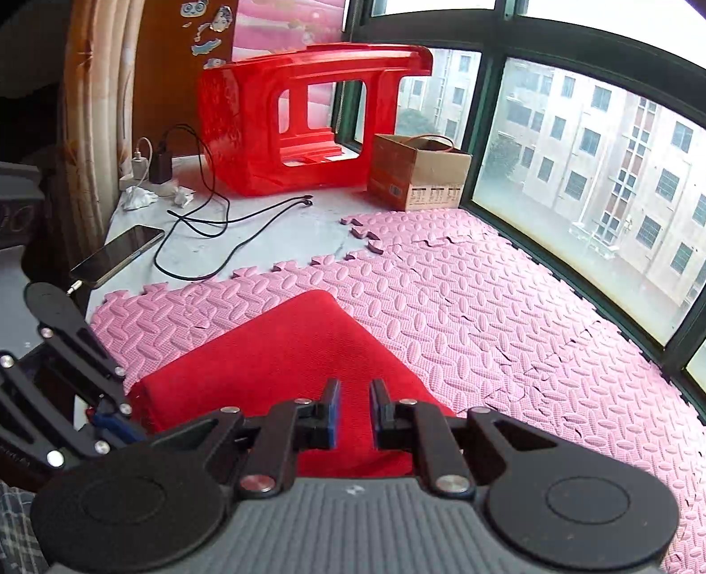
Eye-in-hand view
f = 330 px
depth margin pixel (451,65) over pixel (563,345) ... 29.7 centimeters
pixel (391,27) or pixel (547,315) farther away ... Pixel (391,27)
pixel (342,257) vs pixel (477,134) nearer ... Pixel (342,257)
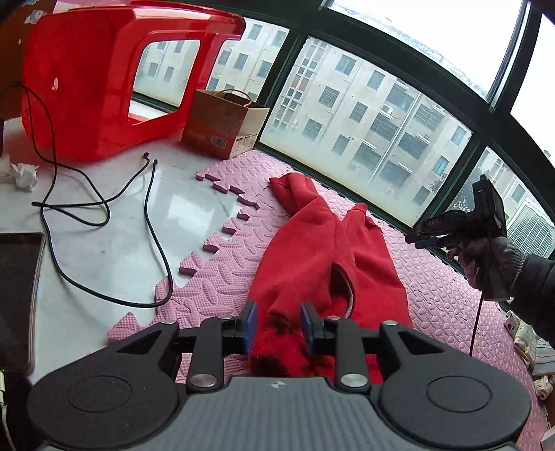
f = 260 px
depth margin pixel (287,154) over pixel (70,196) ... 49.0 centimeters
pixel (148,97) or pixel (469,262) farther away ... Pixel (148,97)
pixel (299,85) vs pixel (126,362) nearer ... Pixel (126,362)
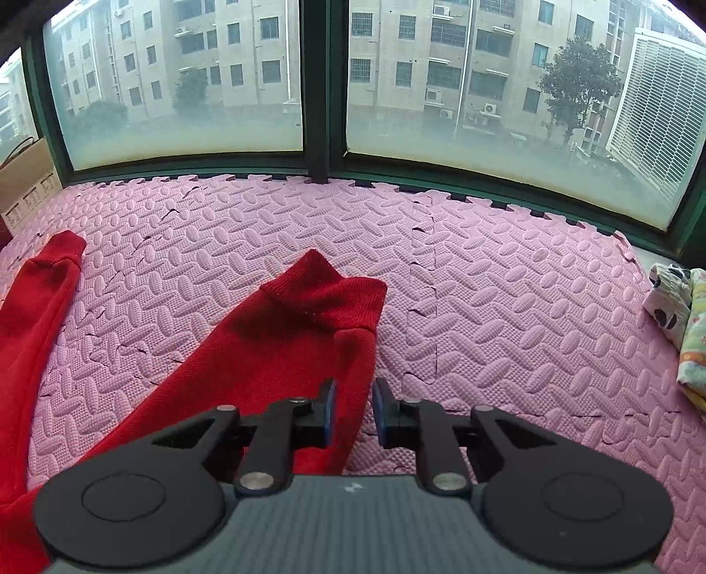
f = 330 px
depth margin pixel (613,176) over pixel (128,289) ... 8.5 centimeters
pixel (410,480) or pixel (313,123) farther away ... Pixel (313,123)
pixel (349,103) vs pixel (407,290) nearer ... Pixel (407,290)
